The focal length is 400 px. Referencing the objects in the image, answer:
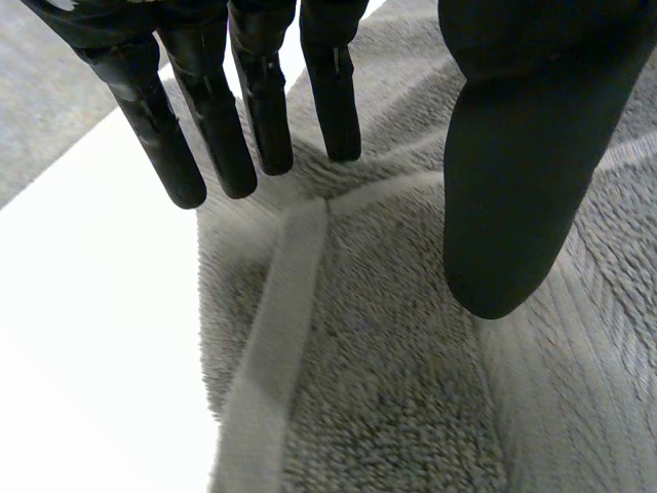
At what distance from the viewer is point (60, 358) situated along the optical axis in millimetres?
355

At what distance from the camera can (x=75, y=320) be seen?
0.377 meters

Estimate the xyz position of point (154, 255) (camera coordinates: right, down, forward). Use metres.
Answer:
(-0.174, 0.005, 0.400)

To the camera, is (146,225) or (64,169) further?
(64,169)

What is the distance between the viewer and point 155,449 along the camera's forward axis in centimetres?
28.5

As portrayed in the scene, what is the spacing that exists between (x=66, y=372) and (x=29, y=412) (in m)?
0.038

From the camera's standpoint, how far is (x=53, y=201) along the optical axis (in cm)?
51.1

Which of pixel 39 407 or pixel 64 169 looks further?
pixel 64 169

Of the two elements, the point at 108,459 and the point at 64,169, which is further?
the point at 64,169

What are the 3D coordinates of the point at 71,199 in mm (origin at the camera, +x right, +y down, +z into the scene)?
(-324, -63, 502)

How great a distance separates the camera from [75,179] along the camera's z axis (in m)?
0.528

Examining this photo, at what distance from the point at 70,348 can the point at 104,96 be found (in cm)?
40.9

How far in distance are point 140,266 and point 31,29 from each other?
0.383 m

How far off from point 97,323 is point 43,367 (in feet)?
0.183

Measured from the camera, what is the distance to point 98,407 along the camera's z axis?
1.039 feet

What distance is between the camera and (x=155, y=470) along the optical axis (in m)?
0.277

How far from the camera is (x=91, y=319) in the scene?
372 mm

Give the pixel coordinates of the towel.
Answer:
[390, 390]
